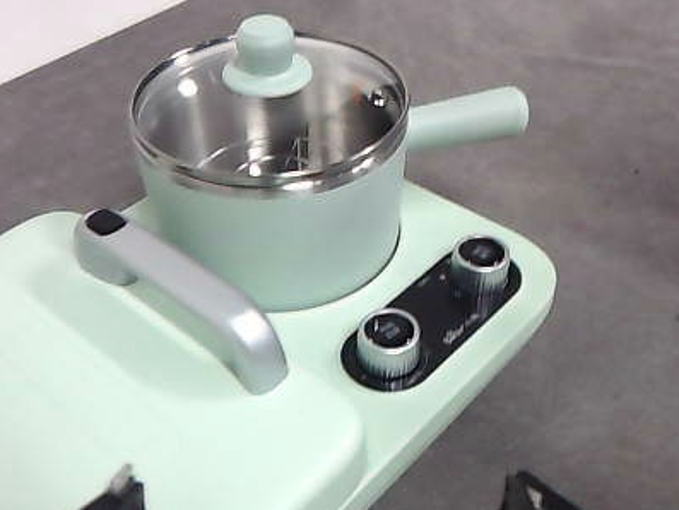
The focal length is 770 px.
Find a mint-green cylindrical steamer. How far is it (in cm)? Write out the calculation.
Position in the image: (272, 132)
Edge pixels: (221, 40), (397, 220)
Span in the image = √((397 − 221)² + (220 − 40)²) = 252 px
Actual span ≈ 15.6 cm
Distance = focal length × actual span ÷ span in the image = 770 × 15.6 ÷ 252 = 47.7 cm
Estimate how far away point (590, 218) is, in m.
0.584
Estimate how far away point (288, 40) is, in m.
0.406
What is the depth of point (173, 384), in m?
0.365
